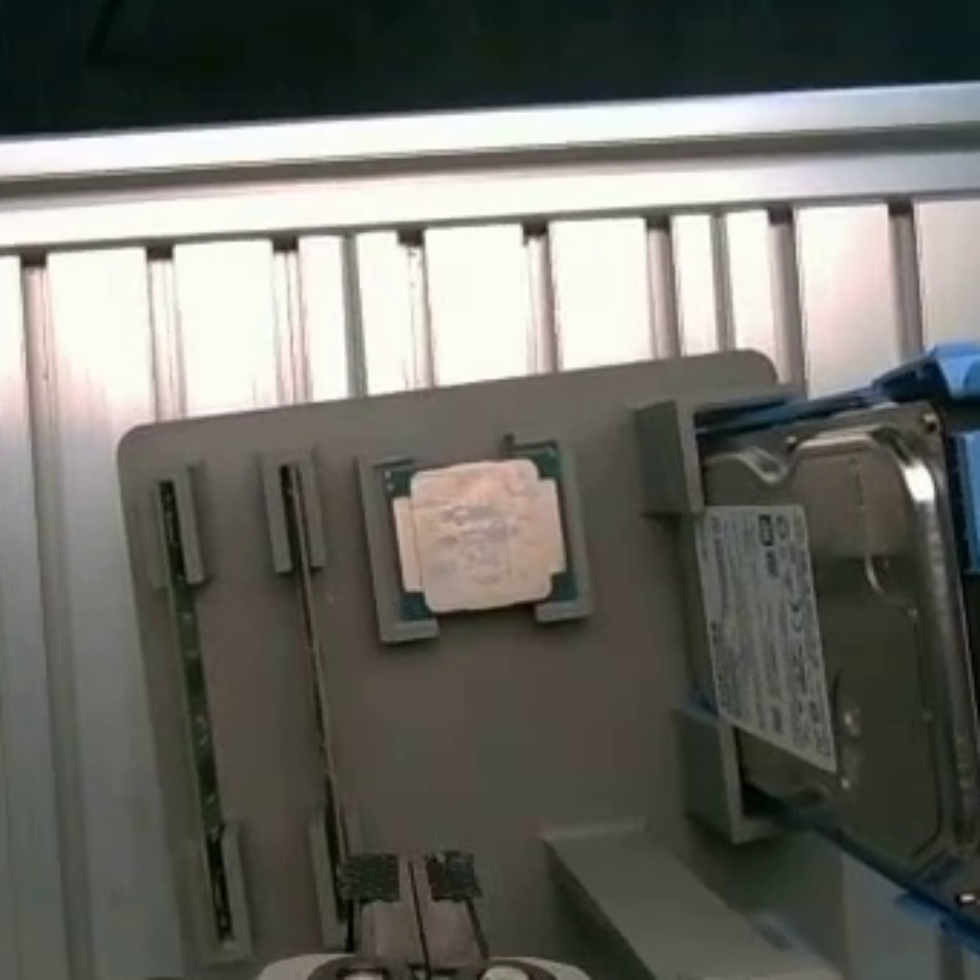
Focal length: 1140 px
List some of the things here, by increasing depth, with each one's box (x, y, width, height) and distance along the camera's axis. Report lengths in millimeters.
- computer processor chip: [394, 460, 172, 155], 337 mm
- gray plastic tray: [121, 353, 715, 618], 350 mm

